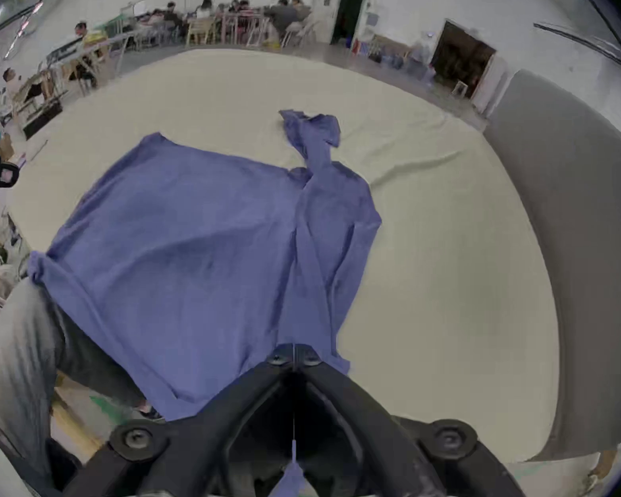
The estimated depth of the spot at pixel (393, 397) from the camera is 224 millimeters.
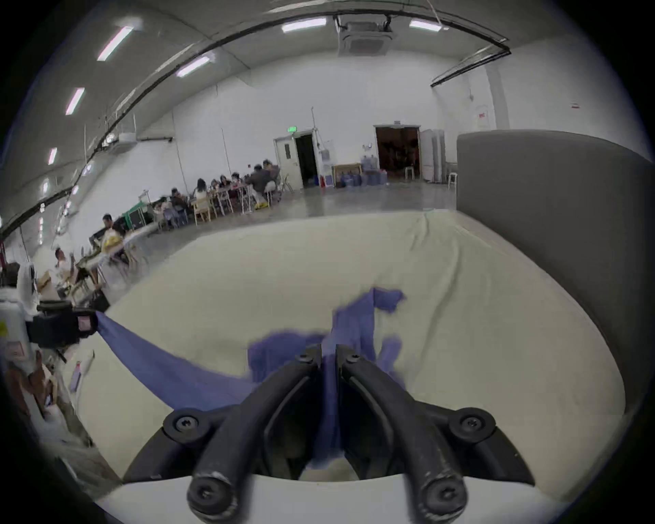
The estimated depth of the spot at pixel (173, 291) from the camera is 642 millimeters.
